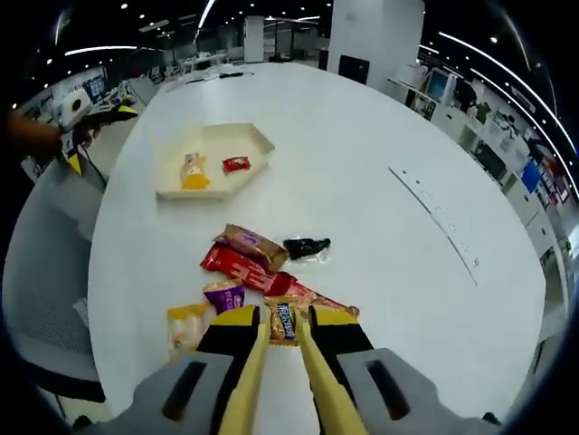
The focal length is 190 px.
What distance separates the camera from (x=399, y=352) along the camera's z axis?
146 millimetres

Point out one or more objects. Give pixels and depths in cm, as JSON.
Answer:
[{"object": "tray", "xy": [212, 136], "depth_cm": 34.9}, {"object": "large white table", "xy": [380, 136], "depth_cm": 41.7}, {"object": "orange-and-blue snack packet", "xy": [286, 323], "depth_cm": 11.8}]

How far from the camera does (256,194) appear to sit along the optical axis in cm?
27.1

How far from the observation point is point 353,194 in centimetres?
28.1

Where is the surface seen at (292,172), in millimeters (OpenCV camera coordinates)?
(11, -80, 303)

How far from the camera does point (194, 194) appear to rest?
9.44 inches

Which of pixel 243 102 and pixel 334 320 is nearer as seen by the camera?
pixel 334 320

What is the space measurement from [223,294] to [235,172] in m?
0.192

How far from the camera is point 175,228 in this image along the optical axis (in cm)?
23.1

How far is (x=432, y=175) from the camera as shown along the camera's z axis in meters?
0.339

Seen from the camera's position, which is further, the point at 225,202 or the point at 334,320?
the point at 225,202

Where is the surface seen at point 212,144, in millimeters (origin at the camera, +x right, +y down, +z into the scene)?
(-150, -157, 345)

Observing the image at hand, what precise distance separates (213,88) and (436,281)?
1.011 meters

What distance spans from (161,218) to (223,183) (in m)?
0.109

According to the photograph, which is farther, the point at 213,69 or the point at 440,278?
the point at 213,69

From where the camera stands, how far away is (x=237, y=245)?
0.663ft

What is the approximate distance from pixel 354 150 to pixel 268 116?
0.242 metres

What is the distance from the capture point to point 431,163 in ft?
1.222
